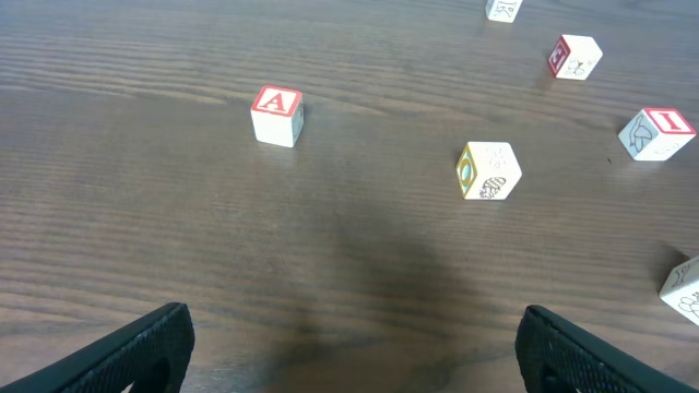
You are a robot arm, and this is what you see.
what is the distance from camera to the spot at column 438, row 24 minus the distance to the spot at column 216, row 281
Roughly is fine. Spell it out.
nineteen centimetres

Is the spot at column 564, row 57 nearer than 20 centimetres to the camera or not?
nope

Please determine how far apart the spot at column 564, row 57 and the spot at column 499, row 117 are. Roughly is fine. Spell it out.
ten centimetres

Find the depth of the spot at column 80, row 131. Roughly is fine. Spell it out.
twenty-seven centimetres

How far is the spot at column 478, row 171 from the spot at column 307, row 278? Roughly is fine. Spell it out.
thirteen centimetres

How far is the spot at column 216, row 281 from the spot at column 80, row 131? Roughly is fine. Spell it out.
seventeen centimetres

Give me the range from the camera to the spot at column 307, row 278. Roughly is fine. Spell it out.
twenty-one centimetres

